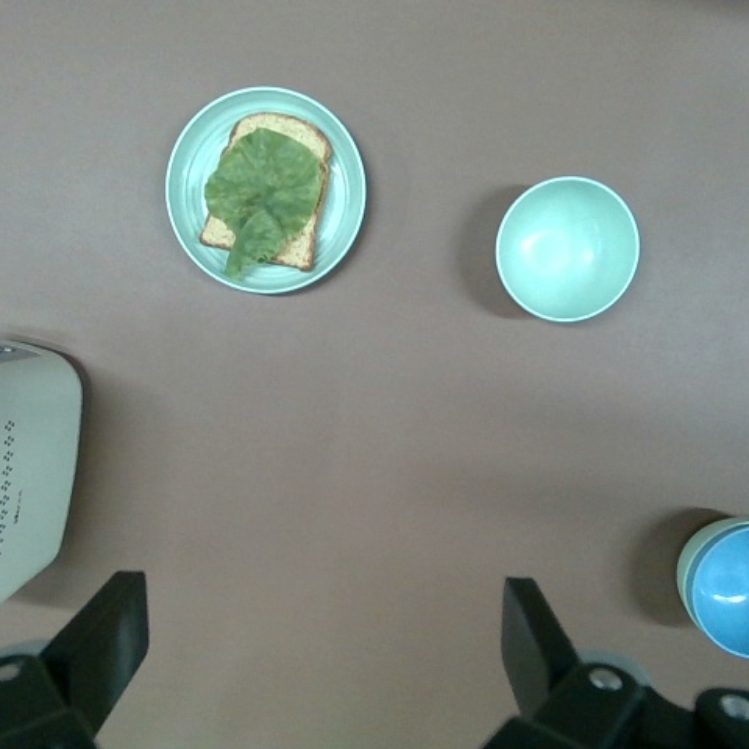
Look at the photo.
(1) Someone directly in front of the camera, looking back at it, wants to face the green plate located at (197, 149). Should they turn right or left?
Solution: right
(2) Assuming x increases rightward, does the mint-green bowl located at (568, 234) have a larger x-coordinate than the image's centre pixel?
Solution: yes
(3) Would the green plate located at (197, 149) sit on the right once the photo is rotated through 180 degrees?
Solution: yes
